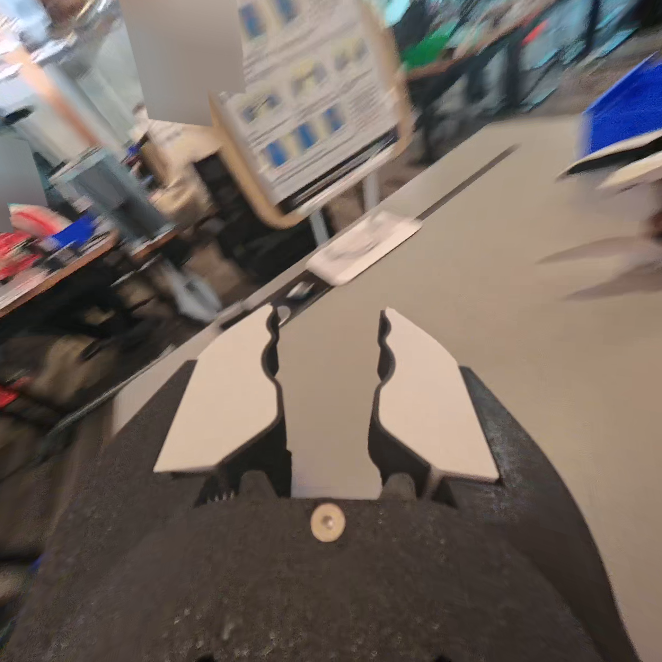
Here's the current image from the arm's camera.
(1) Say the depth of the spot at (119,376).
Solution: Maybe 2116 mm.
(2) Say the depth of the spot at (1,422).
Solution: Maybe 2340 mm.
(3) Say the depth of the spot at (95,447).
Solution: Maybe 1670 mm.
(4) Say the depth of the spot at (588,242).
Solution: Maybe 410 mm.
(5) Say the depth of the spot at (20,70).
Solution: Maybe 3599 mm.
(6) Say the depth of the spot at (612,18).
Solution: Maybe 2887 mm.
